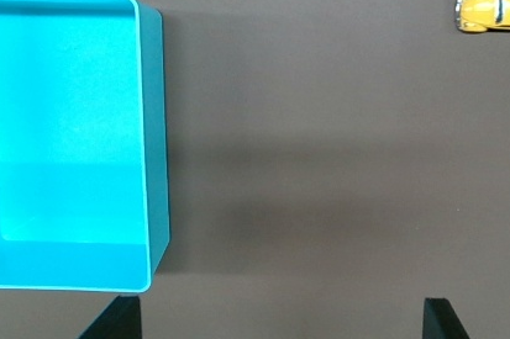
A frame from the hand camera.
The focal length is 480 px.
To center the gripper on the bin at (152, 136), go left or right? left
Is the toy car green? No, the toy car is yellow.
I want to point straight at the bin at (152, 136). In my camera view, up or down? up
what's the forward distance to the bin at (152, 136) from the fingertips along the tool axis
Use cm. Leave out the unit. 36.2
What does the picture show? A bright blue open container and part of a yellow toy car sit on a grey surface, with dark gripper tips at the bottom edge.
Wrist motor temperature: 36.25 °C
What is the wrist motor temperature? The wrist motor temperature is 36.25 °C.
